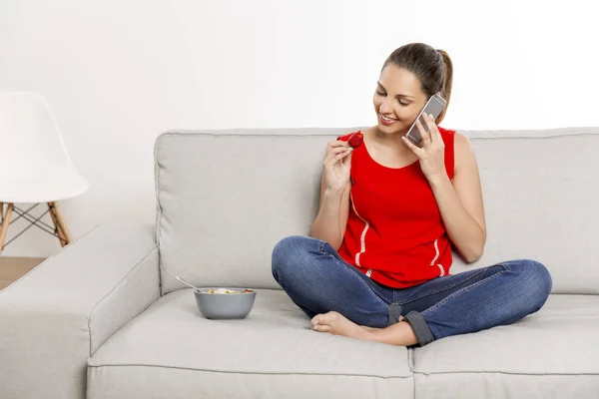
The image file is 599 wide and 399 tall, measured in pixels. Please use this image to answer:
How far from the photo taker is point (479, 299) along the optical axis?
6.63ft

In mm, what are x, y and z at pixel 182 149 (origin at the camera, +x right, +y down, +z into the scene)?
(-339, -146, 2502)

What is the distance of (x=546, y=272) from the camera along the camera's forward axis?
2.08m

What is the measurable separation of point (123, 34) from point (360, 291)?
2.69 meters

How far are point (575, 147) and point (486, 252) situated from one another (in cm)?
40

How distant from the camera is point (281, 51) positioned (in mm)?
4281

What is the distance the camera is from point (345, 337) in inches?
78.3

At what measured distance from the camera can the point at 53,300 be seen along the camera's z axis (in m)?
1.94

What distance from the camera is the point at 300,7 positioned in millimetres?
4258

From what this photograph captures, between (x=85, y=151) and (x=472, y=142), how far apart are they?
2.53 m

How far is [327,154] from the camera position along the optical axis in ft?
7.44

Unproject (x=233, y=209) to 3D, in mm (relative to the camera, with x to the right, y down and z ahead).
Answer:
(-188, 30, 2451)

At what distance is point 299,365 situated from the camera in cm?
183

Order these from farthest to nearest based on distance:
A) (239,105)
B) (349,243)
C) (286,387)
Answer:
(239,105)
(349,243)
(286,387)

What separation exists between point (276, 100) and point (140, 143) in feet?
2.38

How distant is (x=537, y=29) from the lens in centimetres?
419

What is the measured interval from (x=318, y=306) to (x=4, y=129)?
254 centimetres

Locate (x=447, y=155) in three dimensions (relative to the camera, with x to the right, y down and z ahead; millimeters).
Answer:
(396, -119, 2312)

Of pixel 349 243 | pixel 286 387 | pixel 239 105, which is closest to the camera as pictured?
pixel 286 387

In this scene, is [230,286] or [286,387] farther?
[230,286]

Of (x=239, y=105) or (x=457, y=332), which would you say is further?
(x=239, y=105)

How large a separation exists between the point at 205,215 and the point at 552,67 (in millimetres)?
2404
